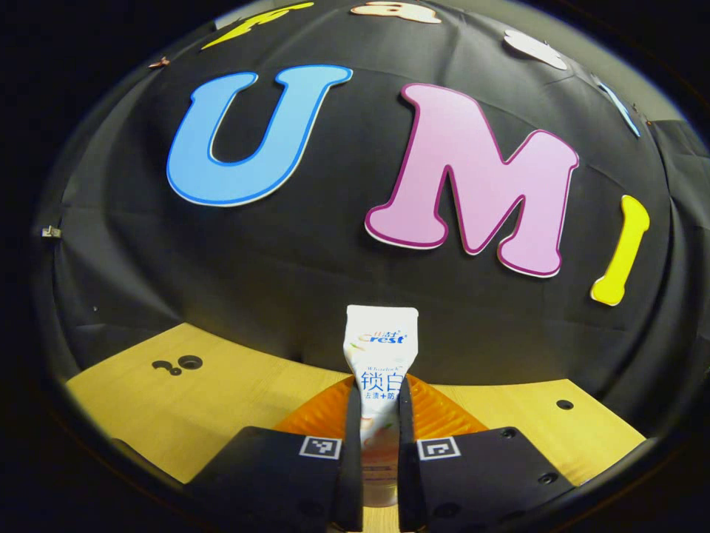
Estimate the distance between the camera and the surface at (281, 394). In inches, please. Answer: 13.9
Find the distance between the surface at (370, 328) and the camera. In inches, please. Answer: 5.6
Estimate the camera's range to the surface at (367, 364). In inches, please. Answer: 5.0
